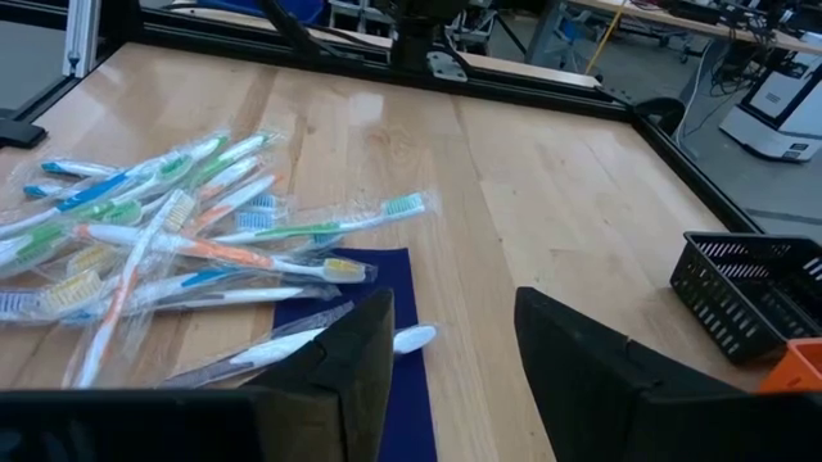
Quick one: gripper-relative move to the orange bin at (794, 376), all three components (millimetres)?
To touch the orange bin at (794, 376), the robot must shift its gripper 240 mm right, 128 mm down and 125 mm forward.

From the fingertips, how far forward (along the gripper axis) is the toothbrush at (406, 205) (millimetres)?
The axial distance from the jaws to the toothbrush at (406, 205) is 209 mm.

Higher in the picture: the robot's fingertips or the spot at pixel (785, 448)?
The robot's fingertips are higher in the picture.

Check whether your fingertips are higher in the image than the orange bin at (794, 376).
Yes.

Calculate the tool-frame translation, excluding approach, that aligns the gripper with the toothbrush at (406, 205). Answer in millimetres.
To line the gripper up with the toothbrush at (406, 205) in its own frame, it should move 16 mm left and 37 mm down.

